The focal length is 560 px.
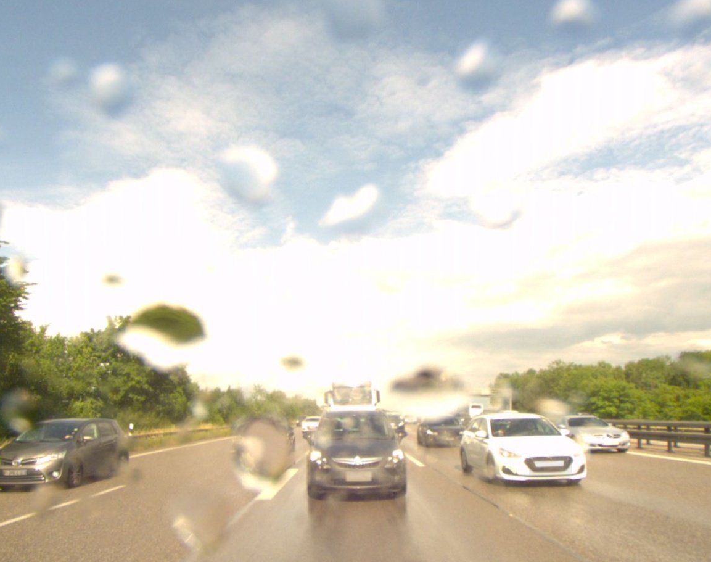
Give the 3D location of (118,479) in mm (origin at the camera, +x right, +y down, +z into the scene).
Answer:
(-6450, 5244, 13976)

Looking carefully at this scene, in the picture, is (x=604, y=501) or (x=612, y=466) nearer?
(x=604, y=501)

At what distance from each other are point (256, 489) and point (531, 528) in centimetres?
654

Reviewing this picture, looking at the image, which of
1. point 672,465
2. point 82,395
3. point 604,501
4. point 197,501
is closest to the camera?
point 604,501

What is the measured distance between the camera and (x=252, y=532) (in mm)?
7315

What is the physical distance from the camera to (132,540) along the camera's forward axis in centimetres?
681

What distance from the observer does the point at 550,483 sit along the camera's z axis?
11.6 m

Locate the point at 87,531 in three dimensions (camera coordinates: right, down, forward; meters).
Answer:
(-3.96, 3.60, 7.39)

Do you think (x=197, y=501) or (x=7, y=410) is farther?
(x=7, y=410)

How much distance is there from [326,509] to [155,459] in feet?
47.2

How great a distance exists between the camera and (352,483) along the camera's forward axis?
9.49 m

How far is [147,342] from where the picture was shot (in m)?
38.2

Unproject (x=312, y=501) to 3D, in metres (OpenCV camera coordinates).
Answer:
(-0.81, 4.04, 9.80)

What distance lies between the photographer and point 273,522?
7.90 meters

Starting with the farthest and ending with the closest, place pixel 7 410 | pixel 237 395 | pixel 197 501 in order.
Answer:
pixel 237 395
pixel 7 410
pixel 197 501

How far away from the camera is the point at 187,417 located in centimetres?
4599

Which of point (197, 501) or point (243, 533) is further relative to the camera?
point (197, 501)

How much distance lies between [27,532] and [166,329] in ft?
114

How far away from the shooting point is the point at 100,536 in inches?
278

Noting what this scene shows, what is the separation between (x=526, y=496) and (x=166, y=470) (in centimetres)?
1110

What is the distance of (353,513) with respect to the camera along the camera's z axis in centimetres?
881

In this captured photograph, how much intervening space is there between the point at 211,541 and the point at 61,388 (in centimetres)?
2347

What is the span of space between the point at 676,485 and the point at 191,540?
32.2ft
